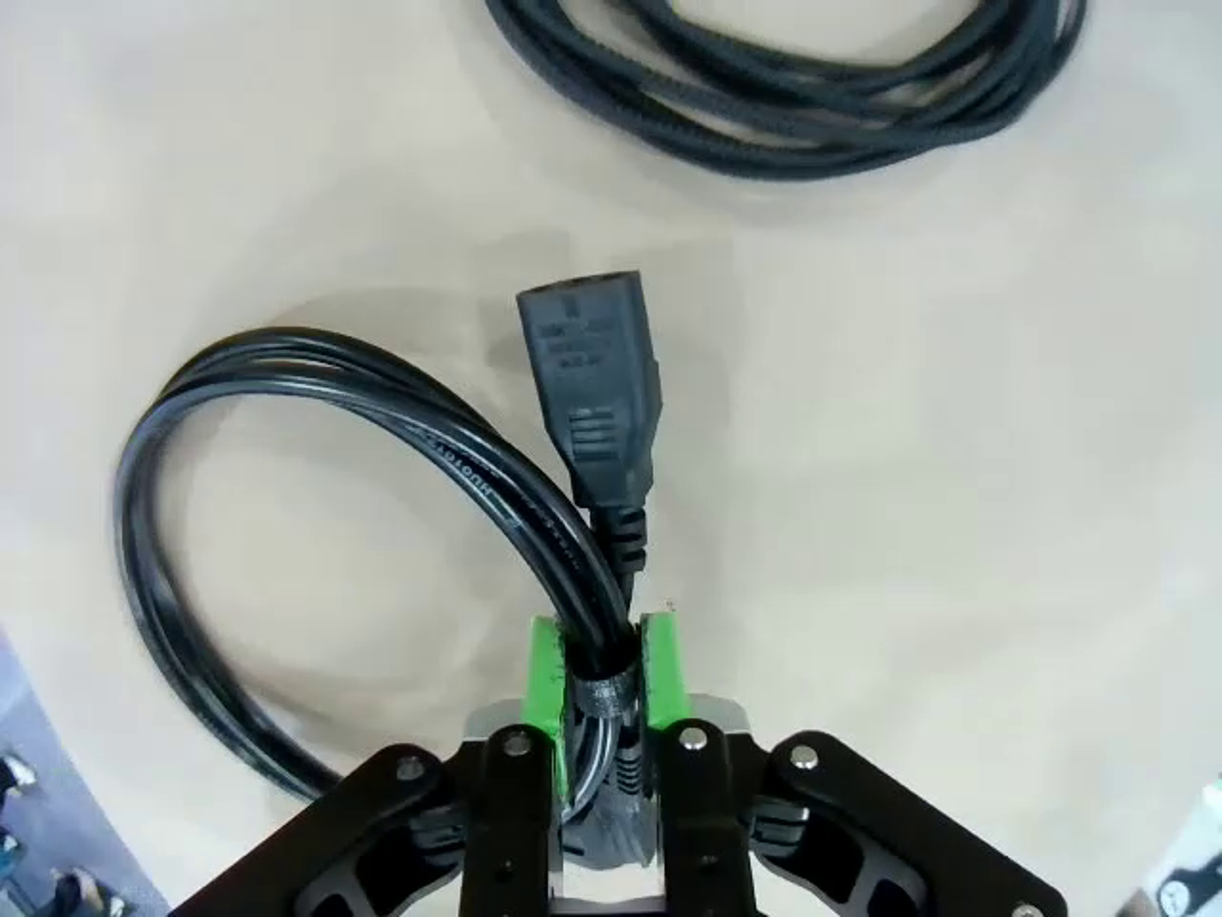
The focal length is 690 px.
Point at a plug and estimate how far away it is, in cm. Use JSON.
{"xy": [592, 383], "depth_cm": 12.1}
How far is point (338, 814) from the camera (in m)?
0.084
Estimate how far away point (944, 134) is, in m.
0.117
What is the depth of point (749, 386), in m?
0.159
